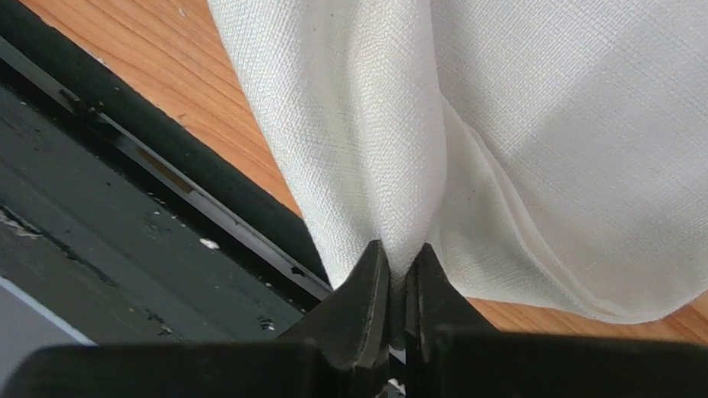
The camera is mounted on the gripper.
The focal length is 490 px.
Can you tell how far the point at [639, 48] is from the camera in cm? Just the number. 11.2
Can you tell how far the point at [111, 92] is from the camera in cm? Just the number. 21.2
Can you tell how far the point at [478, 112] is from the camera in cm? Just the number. 13.4
